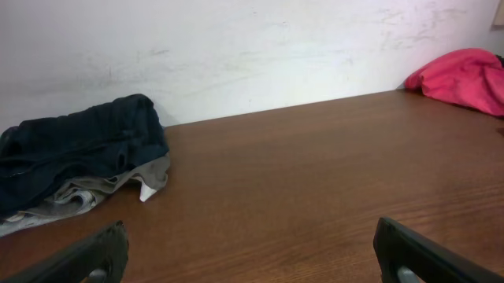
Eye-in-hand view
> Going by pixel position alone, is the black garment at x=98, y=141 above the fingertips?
yes
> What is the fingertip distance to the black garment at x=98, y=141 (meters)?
approximately 0.393 m
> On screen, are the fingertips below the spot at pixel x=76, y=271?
no
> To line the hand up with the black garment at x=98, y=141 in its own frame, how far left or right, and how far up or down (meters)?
left: 0.244 m, down: 0.105 m
